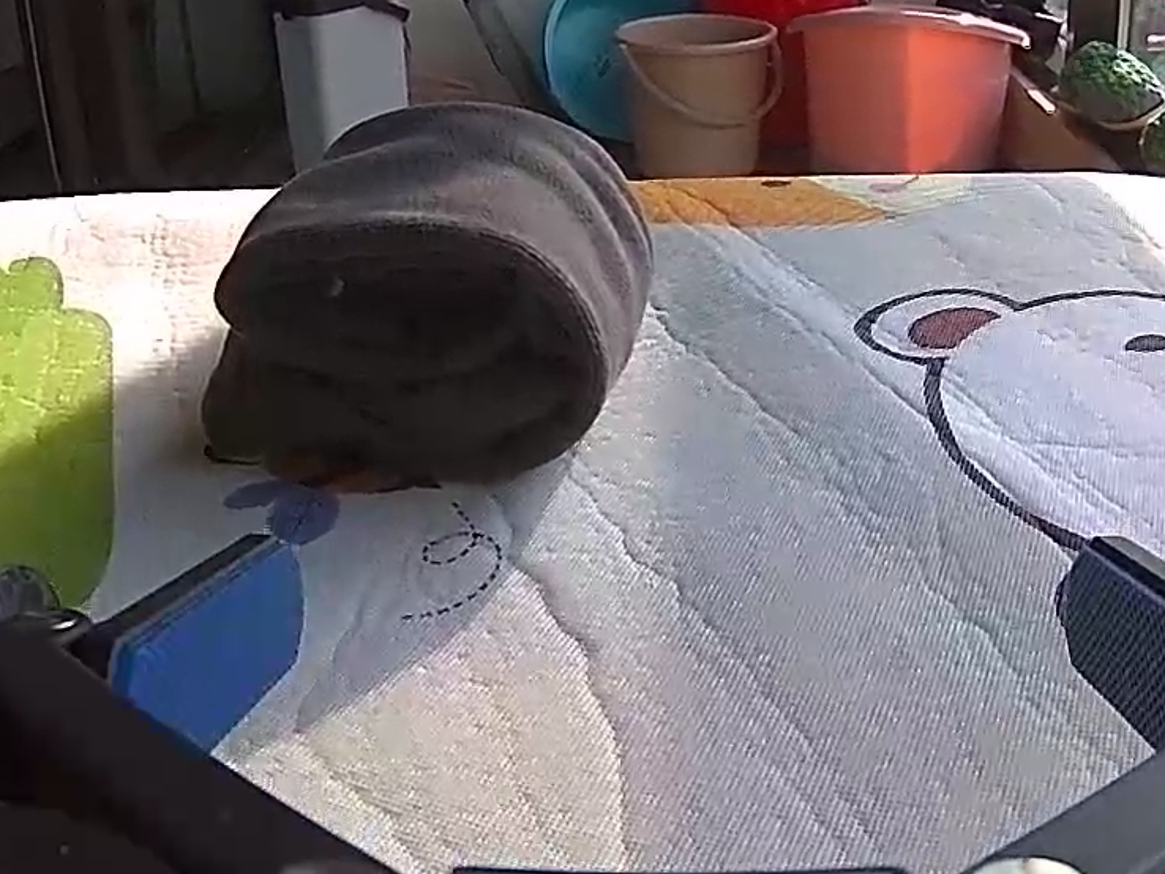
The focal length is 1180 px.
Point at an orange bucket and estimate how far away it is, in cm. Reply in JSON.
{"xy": [908, 87], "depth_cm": 181.9}
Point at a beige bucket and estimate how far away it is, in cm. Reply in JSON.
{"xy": [698, 73], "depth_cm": 198.0}
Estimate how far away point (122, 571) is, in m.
0.291
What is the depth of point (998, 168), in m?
1.936
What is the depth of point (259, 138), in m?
2.184
